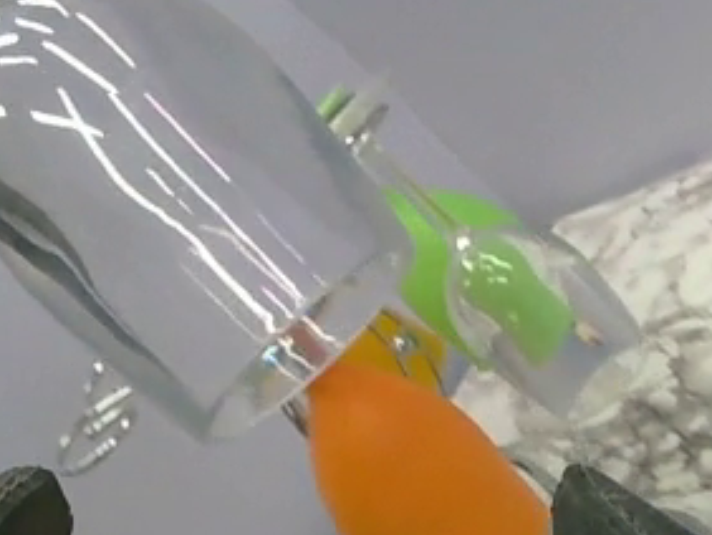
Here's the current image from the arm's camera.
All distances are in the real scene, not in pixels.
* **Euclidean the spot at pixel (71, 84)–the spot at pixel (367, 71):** 92.4 cm
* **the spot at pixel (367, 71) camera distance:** 109.9 cm
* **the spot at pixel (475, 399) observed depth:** 95.9 cm
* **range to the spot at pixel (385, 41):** 104.5 cm
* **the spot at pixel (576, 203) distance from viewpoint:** 109.2 cm
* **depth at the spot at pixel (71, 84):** 19.4 cm
